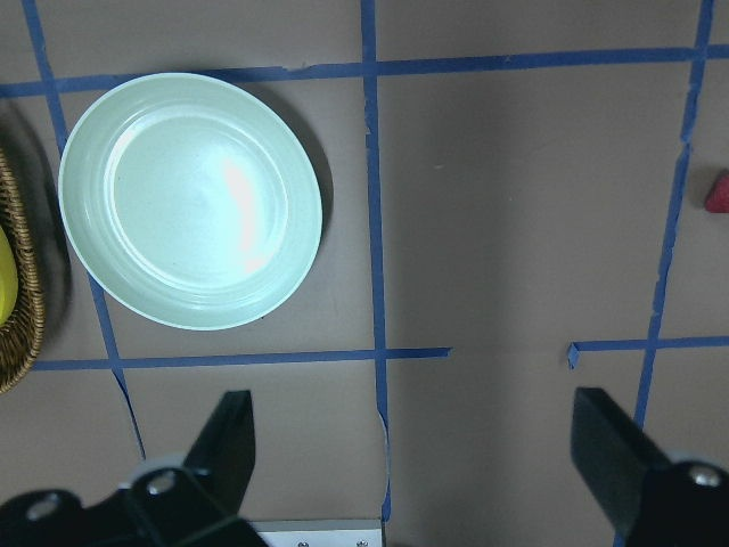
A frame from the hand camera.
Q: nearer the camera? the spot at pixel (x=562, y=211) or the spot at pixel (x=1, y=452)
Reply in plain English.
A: Looks like the spot at pixel (x=562, y=211).
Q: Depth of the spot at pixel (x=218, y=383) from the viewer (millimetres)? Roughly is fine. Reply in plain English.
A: 483 mm, roughly.
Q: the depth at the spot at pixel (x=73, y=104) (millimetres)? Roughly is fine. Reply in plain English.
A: Maybe 396 mm.
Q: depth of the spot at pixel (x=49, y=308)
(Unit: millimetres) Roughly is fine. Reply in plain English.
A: The camera is 457 mm from the spot at pixel (x=49, y=308).
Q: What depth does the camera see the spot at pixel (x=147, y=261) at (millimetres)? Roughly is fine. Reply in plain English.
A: Looks like 430 mm.
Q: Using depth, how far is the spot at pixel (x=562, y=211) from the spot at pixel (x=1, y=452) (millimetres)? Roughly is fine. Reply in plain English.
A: About 568 mm, straight-line.
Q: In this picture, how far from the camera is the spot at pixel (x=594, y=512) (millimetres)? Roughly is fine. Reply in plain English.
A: Its depth is about 535 mm.
